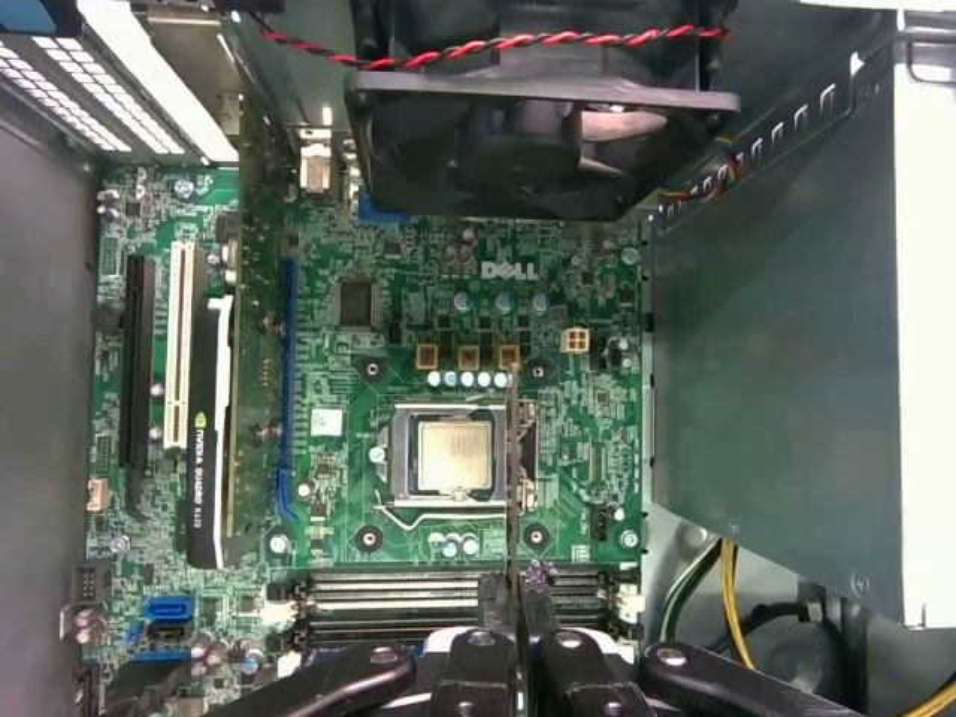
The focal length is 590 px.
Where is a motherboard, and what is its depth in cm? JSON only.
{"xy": [336, 381], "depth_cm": 26.3}
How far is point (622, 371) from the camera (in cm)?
27.7
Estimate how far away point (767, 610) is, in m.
0.288
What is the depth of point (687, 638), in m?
0.284
